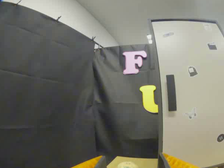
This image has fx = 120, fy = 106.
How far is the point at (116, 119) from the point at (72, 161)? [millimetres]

approx 629 mm

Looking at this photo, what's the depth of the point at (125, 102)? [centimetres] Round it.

It's 116 cm away.

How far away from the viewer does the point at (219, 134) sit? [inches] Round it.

11 in.

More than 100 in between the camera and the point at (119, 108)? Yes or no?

no

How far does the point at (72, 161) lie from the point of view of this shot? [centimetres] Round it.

I'd say 76 cm.

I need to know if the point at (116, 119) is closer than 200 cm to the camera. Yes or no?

yes

